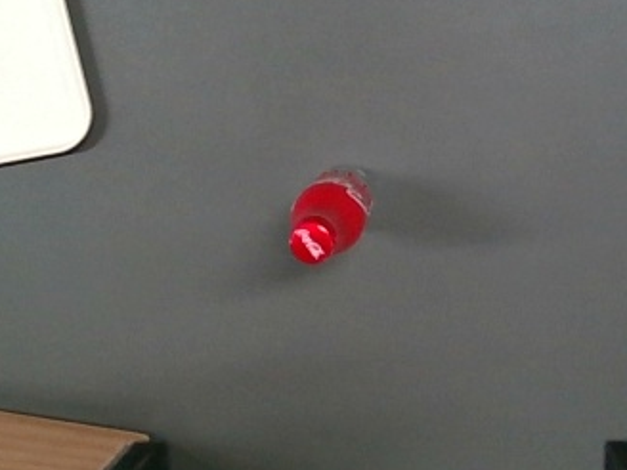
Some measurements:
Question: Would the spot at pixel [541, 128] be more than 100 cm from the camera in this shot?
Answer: no

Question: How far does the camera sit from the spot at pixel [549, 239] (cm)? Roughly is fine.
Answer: 61 cm

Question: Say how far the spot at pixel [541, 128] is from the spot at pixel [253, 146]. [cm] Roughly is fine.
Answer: 24 cm

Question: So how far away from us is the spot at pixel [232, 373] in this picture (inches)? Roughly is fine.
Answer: 26 in

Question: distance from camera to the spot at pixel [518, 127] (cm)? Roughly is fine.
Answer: 59 cm

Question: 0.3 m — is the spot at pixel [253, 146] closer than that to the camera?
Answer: no

